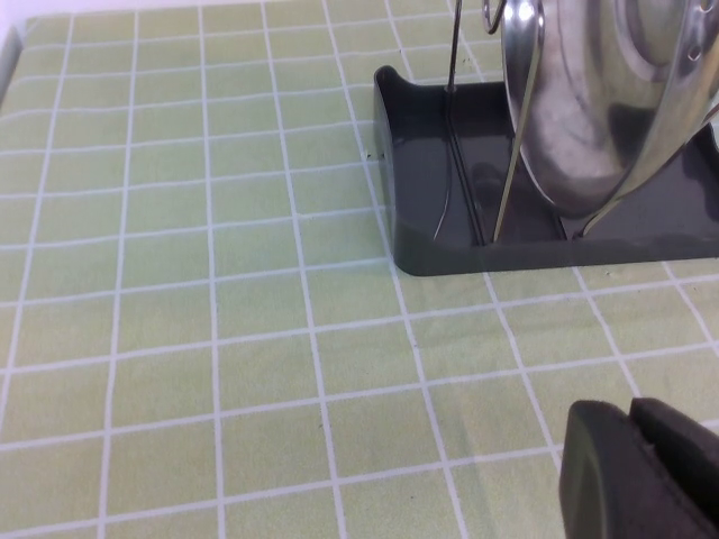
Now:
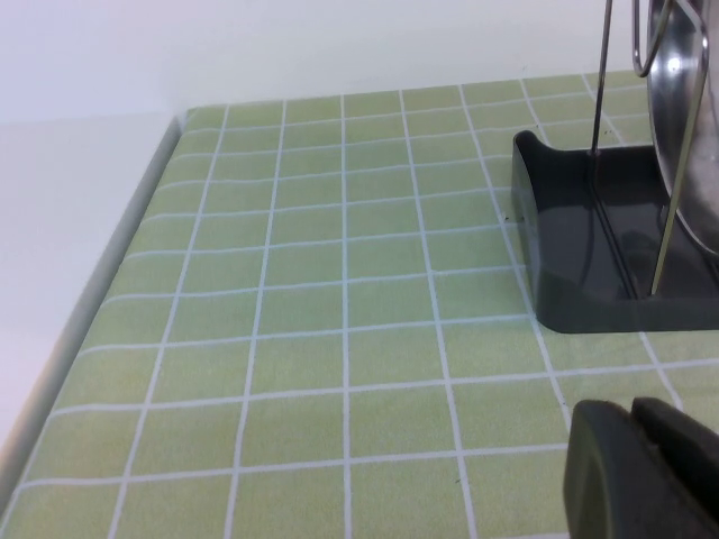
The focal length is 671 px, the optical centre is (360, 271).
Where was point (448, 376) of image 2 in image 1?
[312, 324]
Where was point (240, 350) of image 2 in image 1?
[104, 306]
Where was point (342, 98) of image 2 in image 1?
[199, 9]
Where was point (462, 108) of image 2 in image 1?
[326, 27]
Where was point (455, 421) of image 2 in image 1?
[318, 369]
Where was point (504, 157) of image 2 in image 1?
[368, 87]
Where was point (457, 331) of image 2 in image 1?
[321, 278]
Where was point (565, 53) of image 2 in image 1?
out of view
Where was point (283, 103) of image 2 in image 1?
[135, 14]
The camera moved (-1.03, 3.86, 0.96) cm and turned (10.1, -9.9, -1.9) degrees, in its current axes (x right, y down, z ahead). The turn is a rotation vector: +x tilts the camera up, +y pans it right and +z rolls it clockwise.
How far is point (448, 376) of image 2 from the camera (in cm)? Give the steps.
Same point in image 1: (312, 324)
Lens distortion: small
Corrected for the turn = (312, 324) rotated by (-10.1, 9.9, 1.9) degrees = (425, 447)
Disparity in y = 447 - 376 = 71 px
Pixels from centre = 447 - 271 = 176 px
Depth = (focal length * move down - pixels from centre * move ahead) / disparity = (671 * 3.86 - 176 * 0.96) / 71 = (2590.06 - 168.96) / 71 = 2421.1 / 71 = 34.1 cm
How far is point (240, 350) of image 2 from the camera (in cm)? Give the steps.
Same point in image 1: (104, 306)
Lens distortion: small
Corrected for the turn = (104, 306) rotated by (-10.1, 9.9, 1.9) degrees = (223, 416)
Disparity in y = 416 - 350 = 66 px
Pixels from centre = 416 - 271 = 145 px
Depth = (focal length * move down - pixels from centre * move ahead) / disparity = (671 * 3.86 - 145 * 0.96) / 66 = (2590.06 - 139.2) / 66 = 2450.86 / 66 = 37.1 cm
